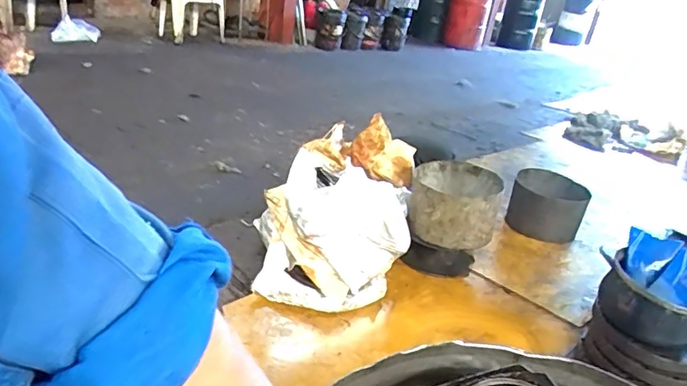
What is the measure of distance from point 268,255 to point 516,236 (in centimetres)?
95.2

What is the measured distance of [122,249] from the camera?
0.855 ft

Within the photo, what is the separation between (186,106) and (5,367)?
8.672ft

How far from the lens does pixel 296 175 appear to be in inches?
62.34

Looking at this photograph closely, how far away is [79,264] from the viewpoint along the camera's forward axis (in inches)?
9.49

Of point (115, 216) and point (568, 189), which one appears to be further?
point (568, 189)

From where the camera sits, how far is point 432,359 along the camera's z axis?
0.689m

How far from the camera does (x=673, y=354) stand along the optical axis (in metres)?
1.092

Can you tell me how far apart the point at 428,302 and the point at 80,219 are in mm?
1348

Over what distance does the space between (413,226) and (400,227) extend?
0.057 metres

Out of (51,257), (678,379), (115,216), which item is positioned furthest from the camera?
(678,379)

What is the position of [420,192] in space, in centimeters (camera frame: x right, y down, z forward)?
(23.9, 0.0, 158.6)

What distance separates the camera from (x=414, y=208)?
1630mm

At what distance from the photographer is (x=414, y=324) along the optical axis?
1.424 m

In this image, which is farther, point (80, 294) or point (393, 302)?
point (393, 302)

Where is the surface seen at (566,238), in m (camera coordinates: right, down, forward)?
(0.814, 0.167, 1.878)

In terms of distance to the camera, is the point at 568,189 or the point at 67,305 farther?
the point at 568,189

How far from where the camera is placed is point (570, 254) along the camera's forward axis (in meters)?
1.803

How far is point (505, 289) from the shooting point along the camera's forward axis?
5.220ft

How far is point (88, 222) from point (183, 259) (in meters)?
0.058

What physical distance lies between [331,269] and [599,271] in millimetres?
917

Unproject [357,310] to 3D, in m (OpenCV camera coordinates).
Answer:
(0.040, 0.329, 1.421)

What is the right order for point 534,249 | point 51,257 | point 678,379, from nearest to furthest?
point 51,257 < point 678,379 < point 534,249
